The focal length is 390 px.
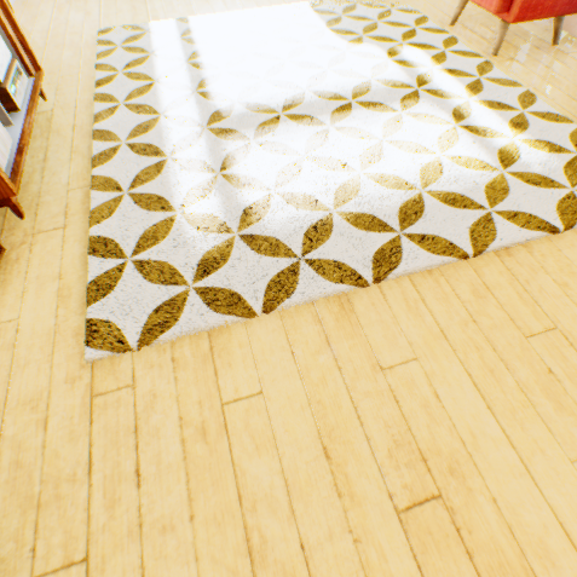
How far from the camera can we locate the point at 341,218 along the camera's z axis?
2.20 m

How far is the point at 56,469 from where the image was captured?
4.99 ft

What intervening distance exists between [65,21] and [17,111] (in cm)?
248

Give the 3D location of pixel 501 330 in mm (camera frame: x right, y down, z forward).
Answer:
(988, 195, 1737)

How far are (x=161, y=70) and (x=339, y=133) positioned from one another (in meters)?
1.84

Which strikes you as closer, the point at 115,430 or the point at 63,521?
the point at 63,521

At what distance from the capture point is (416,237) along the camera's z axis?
81.3 inches

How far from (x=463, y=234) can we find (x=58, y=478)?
214cm

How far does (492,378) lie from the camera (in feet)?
5.28

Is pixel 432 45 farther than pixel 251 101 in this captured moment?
Yes

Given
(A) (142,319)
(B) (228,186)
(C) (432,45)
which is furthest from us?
(C) (432,45)

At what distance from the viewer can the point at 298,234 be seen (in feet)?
7.05

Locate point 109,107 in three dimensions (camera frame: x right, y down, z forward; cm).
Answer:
(-139, -143, 310)

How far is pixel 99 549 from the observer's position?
1358 mm

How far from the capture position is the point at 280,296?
1.89 meters

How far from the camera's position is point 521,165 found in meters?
2.40

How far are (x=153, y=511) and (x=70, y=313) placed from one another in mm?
1030

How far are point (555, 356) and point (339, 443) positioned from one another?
1.04 metres

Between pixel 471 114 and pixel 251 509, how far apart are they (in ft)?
9.56

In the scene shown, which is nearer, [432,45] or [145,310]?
[145,310]

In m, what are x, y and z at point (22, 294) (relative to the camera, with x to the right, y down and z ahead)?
(-1.34, 0.03, 2.04)

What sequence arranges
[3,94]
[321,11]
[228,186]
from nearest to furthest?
[228,186], [3,94], [321,11]

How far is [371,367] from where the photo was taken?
5.50 ft
